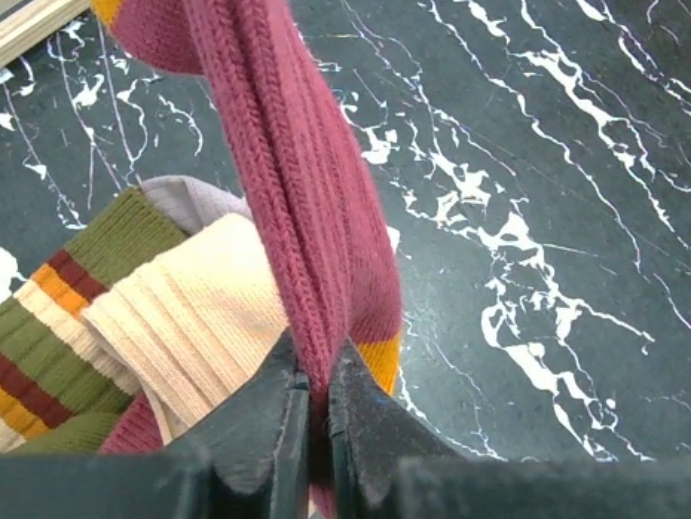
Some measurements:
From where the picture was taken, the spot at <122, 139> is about 31.9 cm away.
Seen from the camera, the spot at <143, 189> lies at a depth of 28.9 cm.
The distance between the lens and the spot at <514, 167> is 35.4 cm.
